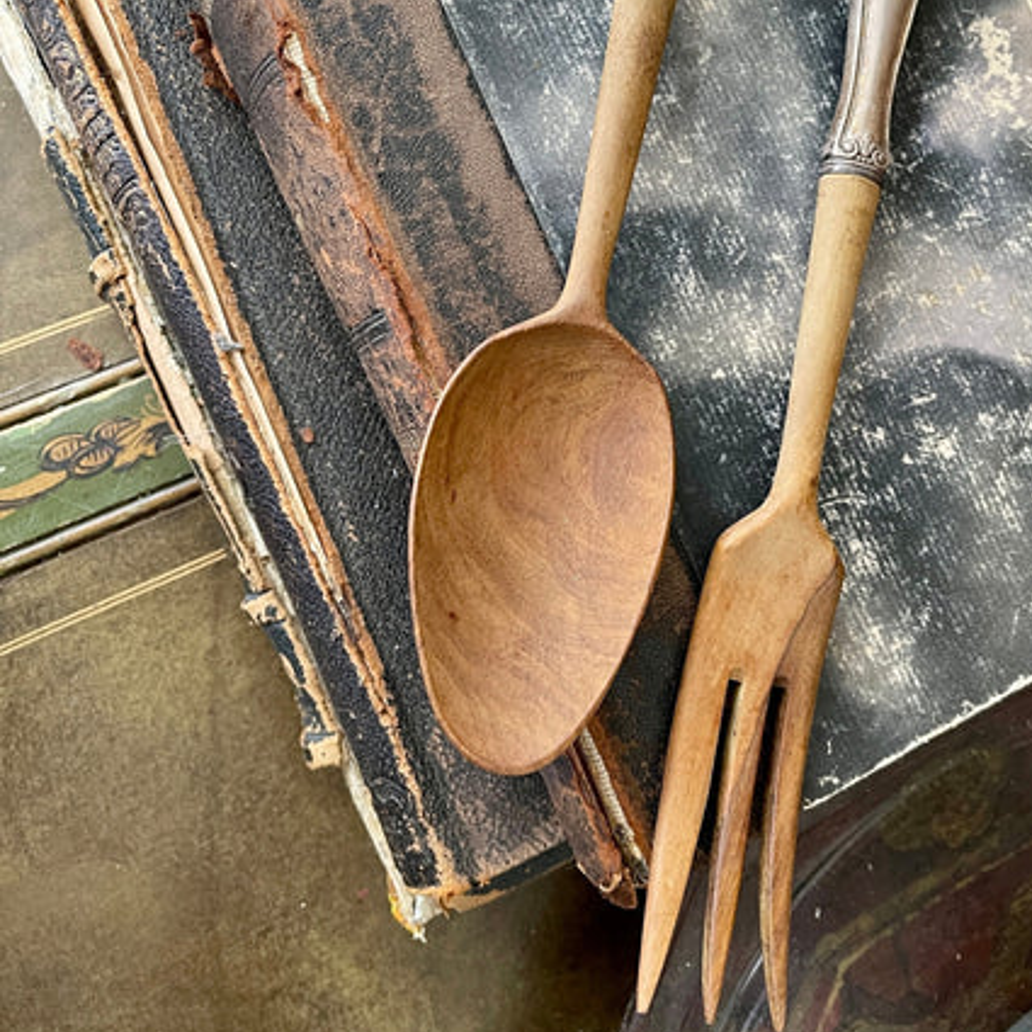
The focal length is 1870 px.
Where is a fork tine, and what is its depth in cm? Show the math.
Location: (790, 790)
Opposite edges: (775, 1028), (838, 566)
Apparent size = √((838 − 775)² + (1028 − 566)²) = 466 px
Physical size ≈ 10.3 cm
Depth = focal length × physical size ÷ apparent size = 1870 × 10.3 ÷ 466 = 41.3 cm
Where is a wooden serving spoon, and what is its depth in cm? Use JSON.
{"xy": [566, 375], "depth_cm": 41.9}
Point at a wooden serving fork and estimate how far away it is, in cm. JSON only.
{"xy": [785, 528], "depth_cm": 42.0}
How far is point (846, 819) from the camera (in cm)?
52.9
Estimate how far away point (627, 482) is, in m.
0.420
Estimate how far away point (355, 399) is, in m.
0.456
